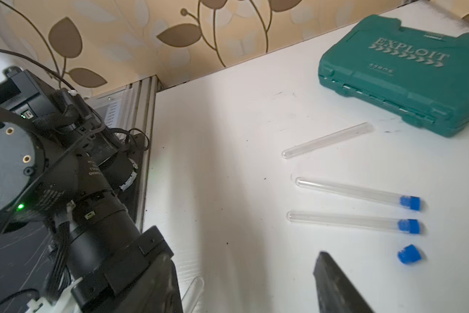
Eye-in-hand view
Moving sideways, through which edge could the tool case at column 429, row 75 leave the frame after the shorter trip: left or right? -> Right.
In a list sorted by increasing x-coordinate, would an object exactly at the image centre come after or before the bright blue stopper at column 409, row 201? -> Before.
If the gripper ignored the item closer to the image's bottom edge, which of the bright blue stopper or the test tube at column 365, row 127 would it pick? -> The test tube.
